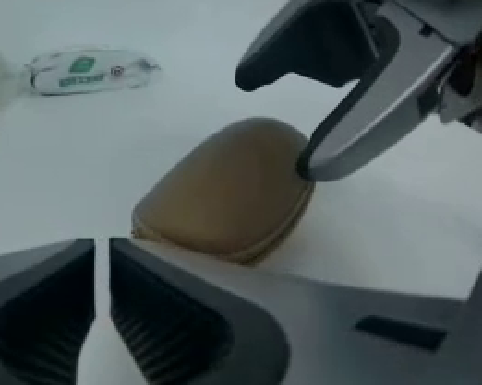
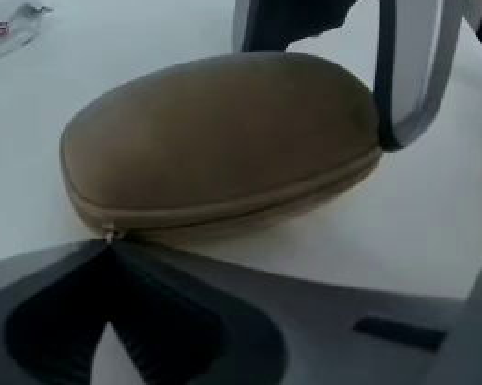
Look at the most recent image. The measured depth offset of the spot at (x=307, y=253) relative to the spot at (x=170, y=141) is four centimetres.
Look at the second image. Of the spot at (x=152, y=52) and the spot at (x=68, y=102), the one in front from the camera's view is the spot at (x=68, y=102).
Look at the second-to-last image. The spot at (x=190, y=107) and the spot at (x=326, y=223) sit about twenty centimetres from each other.
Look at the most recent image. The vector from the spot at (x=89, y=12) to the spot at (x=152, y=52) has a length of fifteen centimetres.
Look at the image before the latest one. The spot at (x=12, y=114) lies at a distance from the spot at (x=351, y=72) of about thirty-five centimetres.
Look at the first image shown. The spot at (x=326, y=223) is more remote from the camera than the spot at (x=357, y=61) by four centimetres.
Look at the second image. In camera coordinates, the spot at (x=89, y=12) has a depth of twenty-six centimetres.
